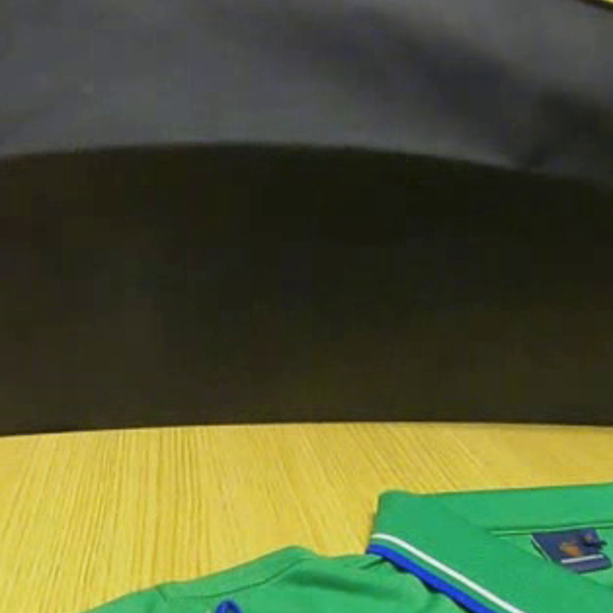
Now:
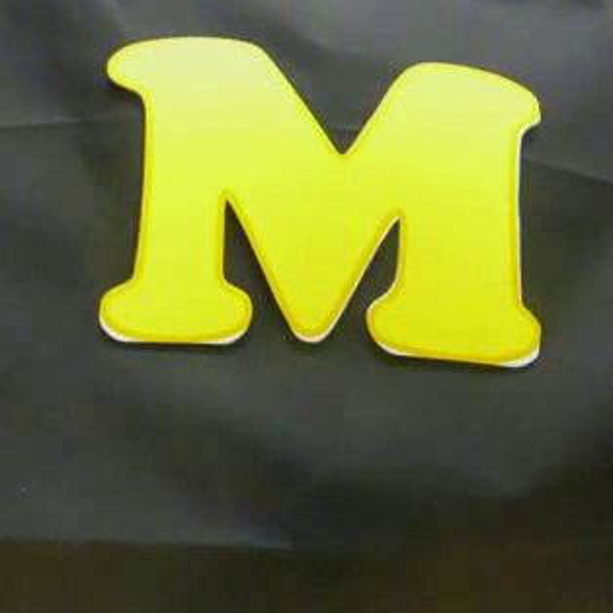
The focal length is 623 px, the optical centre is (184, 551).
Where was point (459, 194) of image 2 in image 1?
out of view
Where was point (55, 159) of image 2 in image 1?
out of view
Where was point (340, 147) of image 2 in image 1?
out of view
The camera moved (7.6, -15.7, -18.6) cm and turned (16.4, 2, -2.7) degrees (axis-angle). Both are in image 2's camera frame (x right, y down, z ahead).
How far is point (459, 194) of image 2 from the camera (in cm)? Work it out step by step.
Match in image 1: out of view, so can't triangulate
Depth by eye ≈ 33.2 cm
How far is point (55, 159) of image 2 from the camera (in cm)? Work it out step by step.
Match in image 1: out of view, so can't triangulate
Depth by eye ≈ 32.3 cm
